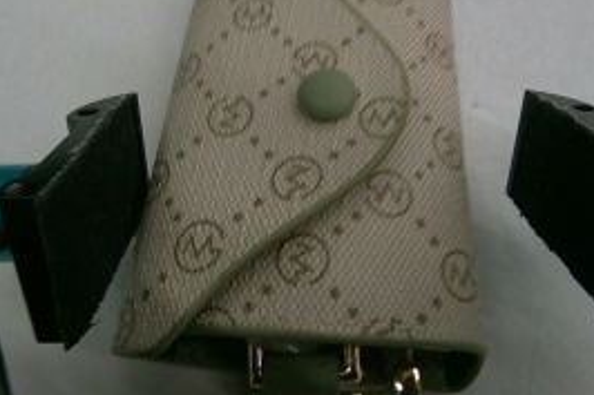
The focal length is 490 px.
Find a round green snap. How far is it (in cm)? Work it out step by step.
Position in the image: (327, 92)
Edges: (301, 108), (353, 82)
Size in pixels = sqrt((353 - 301)**2 + (108 - 82)**2) = 58 px
Real size ~ 1.0 cm
Depth = focal length * real size / size in pixels = 490 * 1.0 / 58 = 8.4 cm
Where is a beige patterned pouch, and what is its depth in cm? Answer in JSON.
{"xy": [304, 284], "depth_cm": 7.7}
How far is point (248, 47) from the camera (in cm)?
9.7
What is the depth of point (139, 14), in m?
0.137
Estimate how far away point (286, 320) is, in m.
0.075
